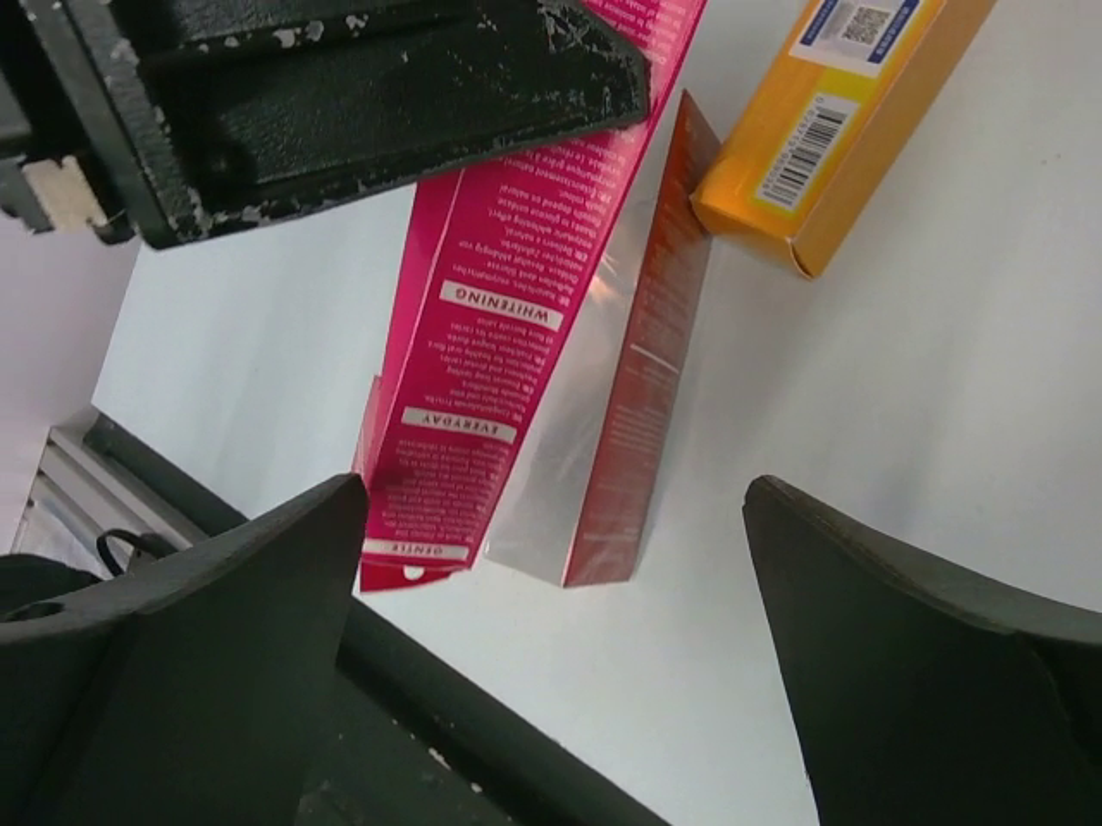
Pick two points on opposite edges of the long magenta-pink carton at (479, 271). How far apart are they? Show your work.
Actual size ≈ 3.8 cm
Endpoints: (407, 241), (577, 312)
Size in the image = √((577 - 407)² + (312 - 241)²) = 184 px
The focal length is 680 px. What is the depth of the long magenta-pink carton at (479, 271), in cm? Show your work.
Depth = focal length · actual size / size in the image = 680 · 3.8 / 184 = 14.0 cm
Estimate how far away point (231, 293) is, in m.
0.499
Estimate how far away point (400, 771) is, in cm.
34.2
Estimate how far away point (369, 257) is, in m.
0.421
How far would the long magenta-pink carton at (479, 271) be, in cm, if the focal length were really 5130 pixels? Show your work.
Depth = focal length · actual size / size in the image = 5130 · 3.8 / 184 = 105.9 cm
